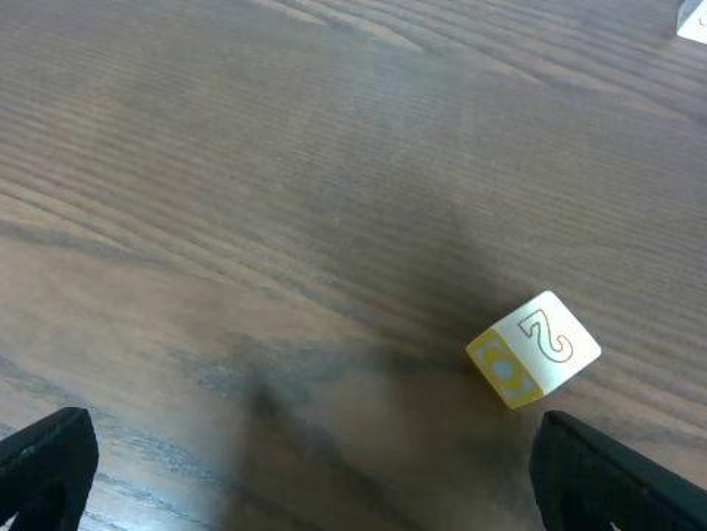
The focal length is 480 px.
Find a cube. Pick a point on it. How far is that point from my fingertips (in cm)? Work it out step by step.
Where the fingertips would meet: pixel (304, 435), depth ≈ 9.5 cm
Cube: pixel (536, 347), depth ≈ 17.1 cm
Ahead = object depth - fingertip depth = 17.1 - 9.5 = 7.6 cm
Right of the fingertips ≈ 8.3 cm
Down from the fingertips ≈ -0.4 cm
Straight-line distance = √(ahead² + right² + down²) = √(7.6² + 8.3² + (-0.4)²) = 11.3 cm
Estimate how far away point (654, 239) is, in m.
0.233
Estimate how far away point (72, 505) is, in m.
0.090
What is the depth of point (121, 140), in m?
0.243
